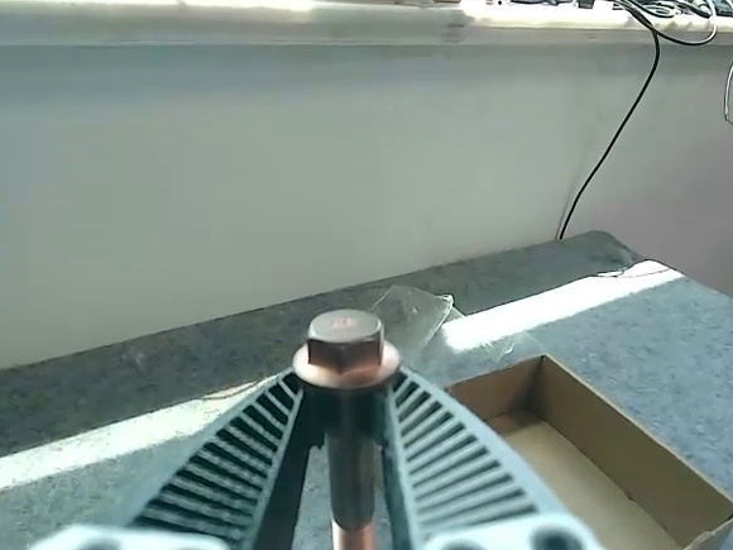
From the viewpoint of this photo, the cardboard box at (x=631, y=455) is 0.37 m away.
The pale wall at (x=202, y=185) is at a depth of 0.46 m.
The range from the camera to the copper bolt at (x=349, y=362) is 0.11 m.
Seen from the camera, point (x=418, y=334) lies at a depth of 0.51 m.
